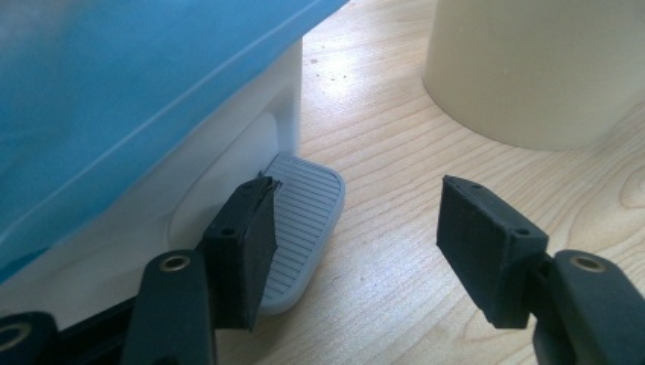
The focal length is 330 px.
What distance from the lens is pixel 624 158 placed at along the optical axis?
0.21m

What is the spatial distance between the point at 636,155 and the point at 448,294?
17.1 cm

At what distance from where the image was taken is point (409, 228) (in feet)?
0.56

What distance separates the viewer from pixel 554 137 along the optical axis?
7.88 inches

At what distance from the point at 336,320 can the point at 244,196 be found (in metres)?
0.08

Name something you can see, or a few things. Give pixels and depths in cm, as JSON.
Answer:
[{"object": "container", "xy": [533, 69], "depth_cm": 17.3}]

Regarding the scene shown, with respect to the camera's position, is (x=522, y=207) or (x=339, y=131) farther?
(x=339, y=131)

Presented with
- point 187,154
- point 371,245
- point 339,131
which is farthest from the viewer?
point 339,131

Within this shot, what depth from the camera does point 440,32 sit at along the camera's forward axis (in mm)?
212

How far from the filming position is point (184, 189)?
0.10 m

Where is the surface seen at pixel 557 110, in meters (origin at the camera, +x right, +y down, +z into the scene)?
(0.133, -0.041, 0.185)

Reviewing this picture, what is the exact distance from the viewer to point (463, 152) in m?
0.21

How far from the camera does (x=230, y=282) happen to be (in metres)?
0.07

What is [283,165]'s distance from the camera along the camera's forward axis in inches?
6.19

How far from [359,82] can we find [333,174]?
11.7 centimetres

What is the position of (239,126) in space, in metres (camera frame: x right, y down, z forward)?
(-0.028, -0.019, 0.110)

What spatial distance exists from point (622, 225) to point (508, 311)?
0.16 metres

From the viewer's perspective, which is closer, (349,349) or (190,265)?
(190,265)
